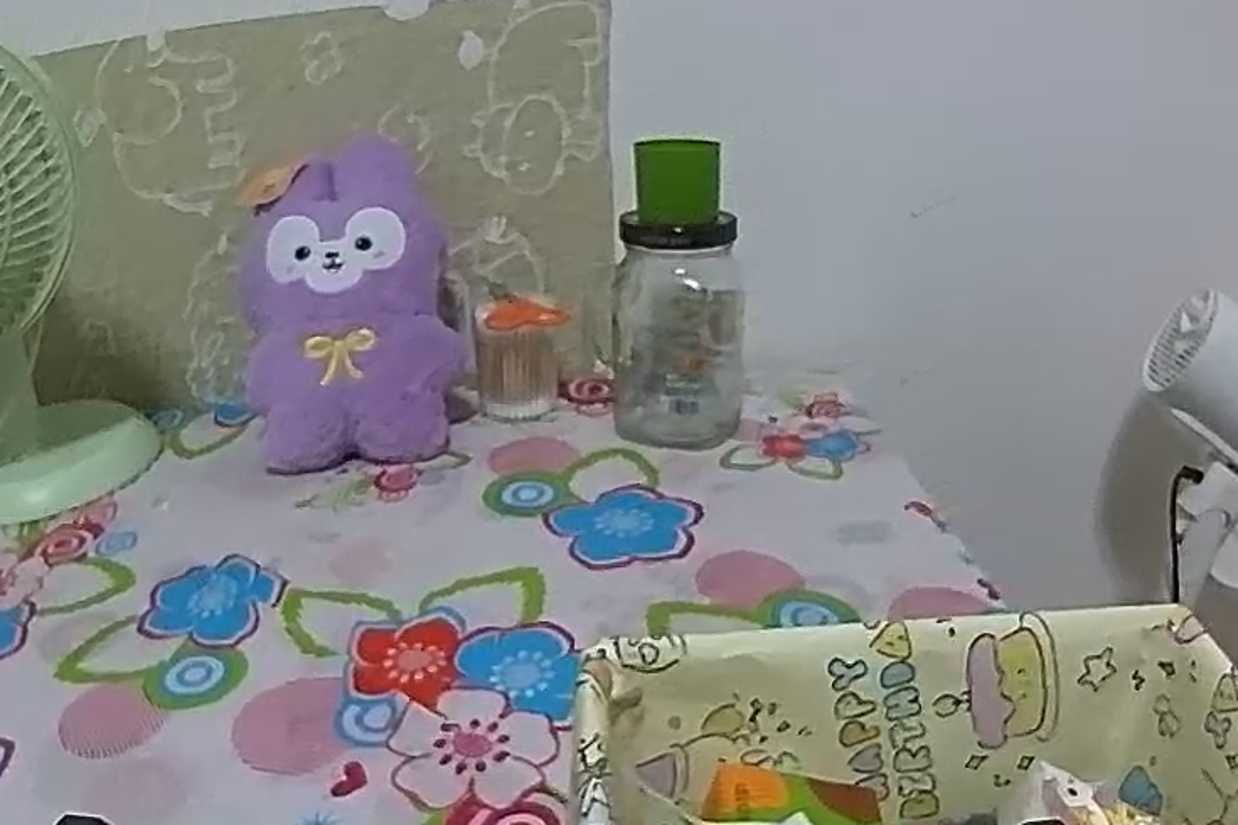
(1) Please check if the plush toy's width goes beyond 18 cm. True or false?
Solution: false
(2) As seen in the photo, which lies farther from the camera: the box seen at (x=1134, y=701) or the plush toy?
Solution: plush toy
